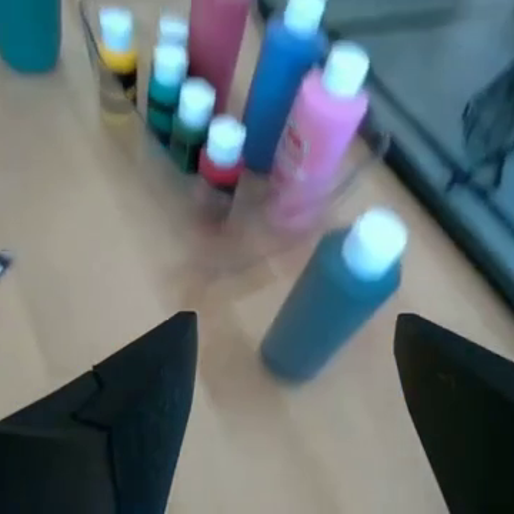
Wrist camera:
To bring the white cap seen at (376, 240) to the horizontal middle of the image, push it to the left.
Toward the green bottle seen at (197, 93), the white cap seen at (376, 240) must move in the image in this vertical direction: up.
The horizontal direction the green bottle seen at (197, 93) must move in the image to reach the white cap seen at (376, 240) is right.
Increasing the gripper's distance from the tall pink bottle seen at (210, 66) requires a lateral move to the right.
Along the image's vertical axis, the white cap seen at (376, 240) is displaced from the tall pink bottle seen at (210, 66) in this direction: down.
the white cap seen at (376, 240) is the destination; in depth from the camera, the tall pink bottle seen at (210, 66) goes closer
